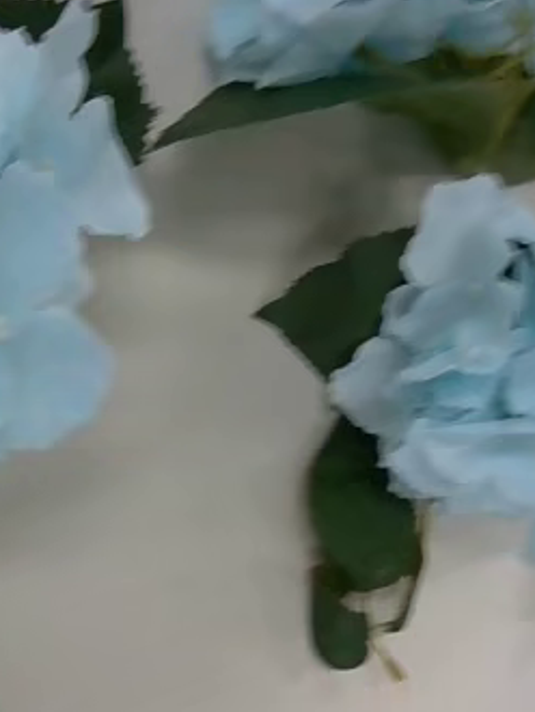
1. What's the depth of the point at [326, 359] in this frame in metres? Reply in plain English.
Along the camera's viewing axis, the point at [326, 359] is 0.307m out.
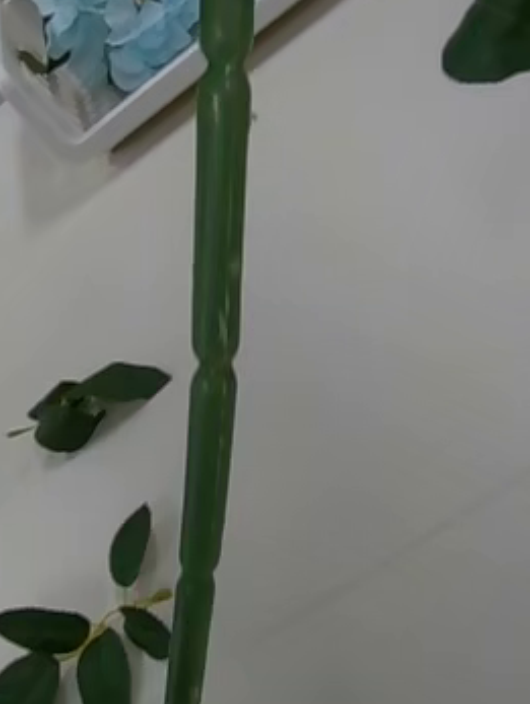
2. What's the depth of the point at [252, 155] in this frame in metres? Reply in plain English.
Along the camera's viewing axis, the point at [252, 155] is 0.612m out.
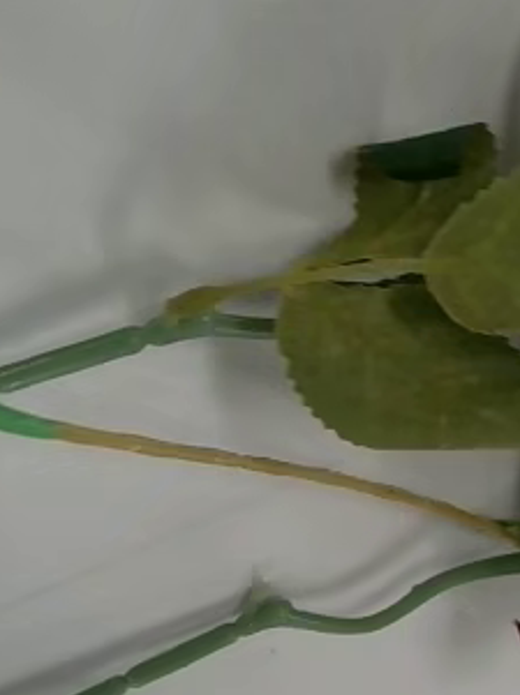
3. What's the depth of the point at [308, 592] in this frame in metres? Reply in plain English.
Along the camera's viewing axis, the point at [308, 592] is 0.227m out.
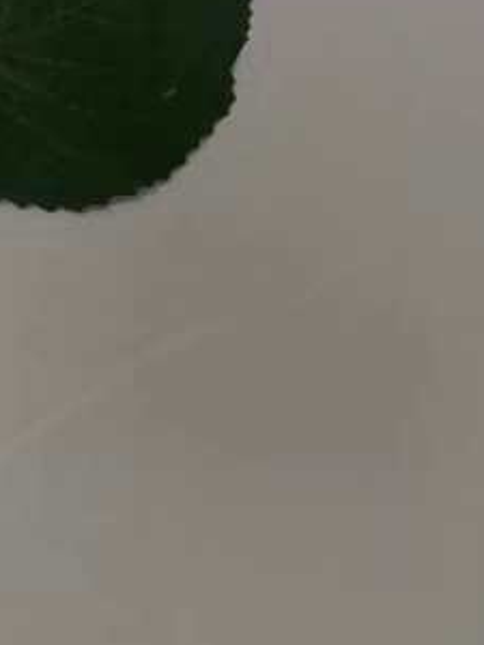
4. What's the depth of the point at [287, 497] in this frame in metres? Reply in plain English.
Along the camera's viewing axis, the point at [287, 497] is 0.217m out.
